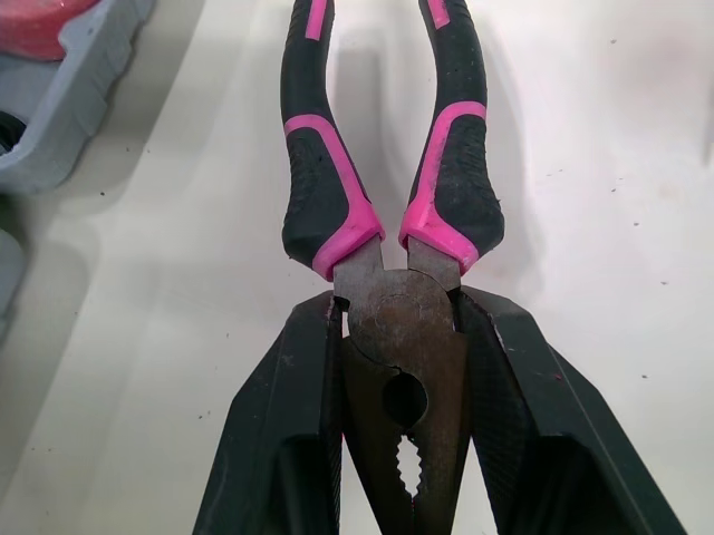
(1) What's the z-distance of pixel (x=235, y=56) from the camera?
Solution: 17.8cm.
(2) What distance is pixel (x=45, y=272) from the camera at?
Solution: 15.3cm.
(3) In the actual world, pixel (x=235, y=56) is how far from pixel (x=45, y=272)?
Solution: 11.0cm.
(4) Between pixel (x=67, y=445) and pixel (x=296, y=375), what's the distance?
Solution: 11.6cm.
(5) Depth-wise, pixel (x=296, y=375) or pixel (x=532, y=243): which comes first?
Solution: Pixel (x=296, y=375).
